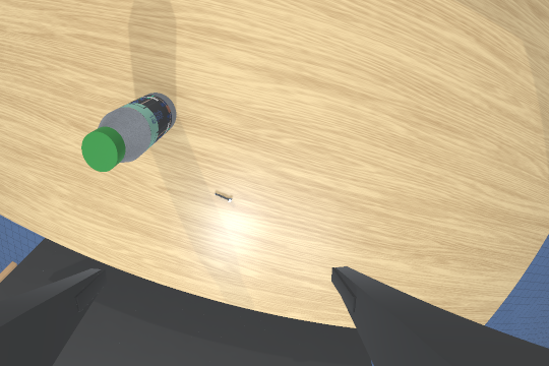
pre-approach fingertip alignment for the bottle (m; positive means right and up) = -0.071, 0.066
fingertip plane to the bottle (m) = 0.098
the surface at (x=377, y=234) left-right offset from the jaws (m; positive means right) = 0.169
